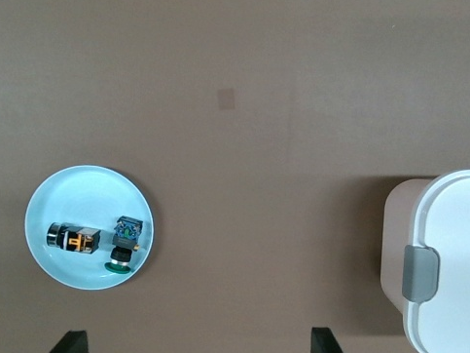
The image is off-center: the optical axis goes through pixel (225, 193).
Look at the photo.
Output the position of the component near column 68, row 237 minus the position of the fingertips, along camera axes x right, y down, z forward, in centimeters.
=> (-21.0, -0.1, 36.1)
